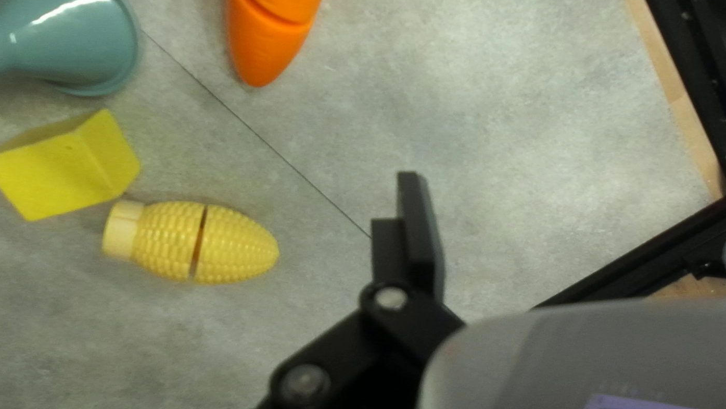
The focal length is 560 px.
estimated depth of pixel (468,268): 32.4 cm
pixel (324,159) depth (from camera): 27.0 cm
3D distance between pixel (1,260) and pixel (459,372): 28.5 cm
Euclidean pixel (468,268)–pixel (190,22): 19.7 cm
pixel (1,260) depth estimate: 28.5 cm
